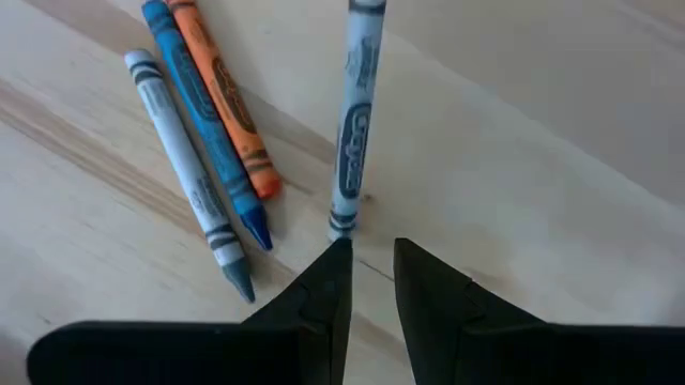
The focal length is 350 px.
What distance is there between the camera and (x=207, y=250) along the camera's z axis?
118 millimetres

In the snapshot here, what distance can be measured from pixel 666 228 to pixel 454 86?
85mm

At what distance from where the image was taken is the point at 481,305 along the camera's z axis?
6.5cm

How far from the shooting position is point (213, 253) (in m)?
0.118

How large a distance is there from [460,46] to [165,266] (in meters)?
0.127

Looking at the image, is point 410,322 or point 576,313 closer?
point 410,322

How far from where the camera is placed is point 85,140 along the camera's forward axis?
12.1 centimetres

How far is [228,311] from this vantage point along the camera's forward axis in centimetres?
11.7

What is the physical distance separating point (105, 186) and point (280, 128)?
65mm

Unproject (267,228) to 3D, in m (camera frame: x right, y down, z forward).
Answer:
(-0.026, 0.011, 0.115)

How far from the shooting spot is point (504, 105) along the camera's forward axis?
0.384ft

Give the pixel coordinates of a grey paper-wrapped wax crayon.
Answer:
(353, 119)

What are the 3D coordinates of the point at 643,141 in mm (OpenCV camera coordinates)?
(100, -18, 115)

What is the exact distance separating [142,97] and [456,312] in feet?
0.376

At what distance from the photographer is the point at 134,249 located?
0.119m

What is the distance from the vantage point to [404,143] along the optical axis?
118mm

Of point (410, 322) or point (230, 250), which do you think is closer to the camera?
point (410, 322)
